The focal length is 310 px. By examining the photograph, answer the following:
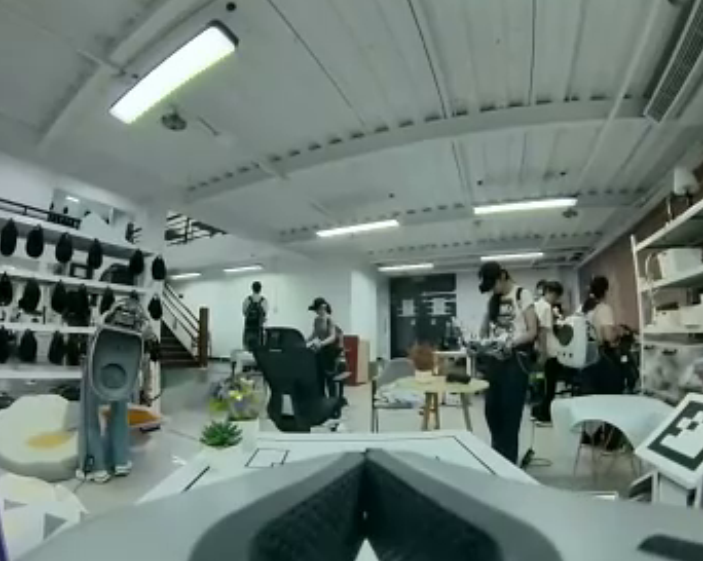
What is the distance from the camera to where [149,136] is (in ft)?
8.68

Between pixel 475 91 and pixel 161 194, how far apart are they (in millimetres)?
3719

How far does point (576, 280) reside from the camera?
172.99 inches

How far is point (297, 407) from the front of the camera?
2.10 metres

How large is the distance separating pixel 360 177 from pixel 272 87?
165.2 centimetres

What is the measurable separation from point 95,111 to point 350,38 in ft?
7.38

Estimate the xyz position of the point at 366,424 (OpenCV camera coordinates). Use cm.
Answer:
(15.4, 148.0, 298.9)

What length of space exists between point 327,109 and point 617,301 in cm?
525.5

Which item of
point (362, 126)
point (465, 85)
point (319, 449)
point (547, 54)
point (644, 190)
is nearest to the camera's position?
point (319, 449)

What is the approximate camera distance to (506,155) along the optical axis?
3032mm

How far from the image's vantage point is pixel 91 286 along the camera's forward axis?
2.32 metres

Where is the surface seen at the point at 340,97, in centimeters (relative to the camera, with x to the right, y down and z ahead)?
(-9.8, -149.6, 236.3)

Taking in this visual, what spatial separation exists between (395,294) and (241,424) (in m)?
4.35

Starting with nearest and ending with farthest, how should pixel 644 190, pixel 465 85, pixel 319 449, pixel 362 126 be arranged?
pixel 319 449 → pixel 465 85 → pixel 362 126 → pixel 644 190

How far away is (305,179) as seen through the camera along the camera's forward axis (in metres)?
3.71

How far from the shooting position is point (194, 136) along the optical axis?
275.3cm

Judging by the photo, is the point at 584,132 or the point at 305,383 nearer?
the point at 305,383

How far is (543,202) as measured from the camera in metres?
3.15

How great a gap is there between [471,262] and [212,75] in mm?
3940

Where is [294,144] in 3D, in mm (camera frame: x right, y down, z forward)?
(-571, -1374, 3011)

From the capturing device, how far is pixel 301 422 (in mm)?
2079

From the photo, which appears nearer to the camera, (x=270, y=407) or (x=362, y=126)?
(x=270, y=407)

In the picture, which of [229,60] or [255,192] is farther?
[255,192]
